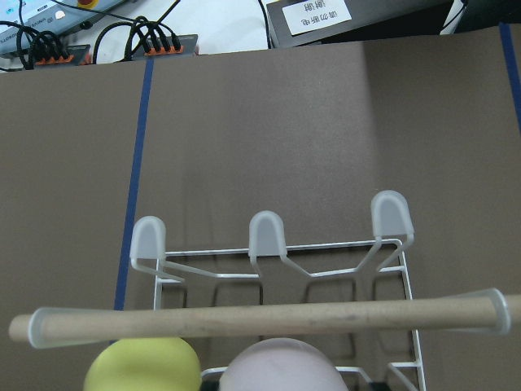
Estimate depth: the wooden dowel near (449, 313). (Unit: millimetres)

167 millimetres

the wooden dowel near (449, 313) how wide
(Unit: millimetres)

14 millimetres

